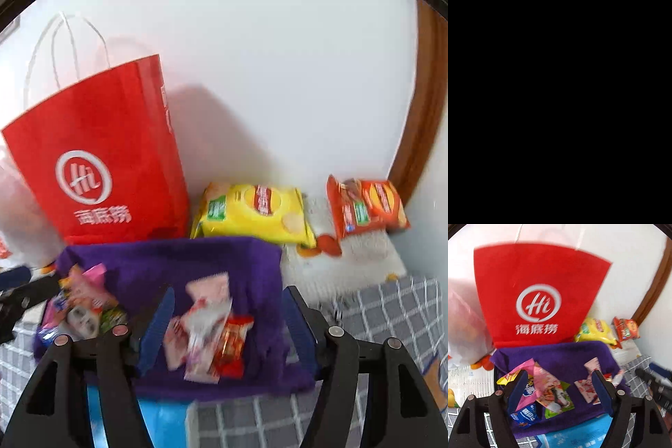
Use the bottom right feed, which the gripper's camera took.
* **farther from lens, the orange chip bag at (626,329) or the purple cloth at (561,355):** the orange chip bag
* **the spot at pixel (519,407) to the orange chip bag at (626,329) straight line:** 507 mm
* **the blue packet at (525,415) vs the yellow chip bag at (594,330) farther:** the yellow chip bag
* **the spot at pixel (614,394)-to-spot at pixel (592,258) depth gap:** 66 mm
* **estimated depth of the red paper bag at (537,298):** 179 mm
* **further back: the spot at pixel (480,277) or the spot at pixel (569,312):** the spot at pixel (569,312)
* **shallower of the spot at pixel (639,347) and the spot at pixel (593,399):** the spot at pixel (593,399)
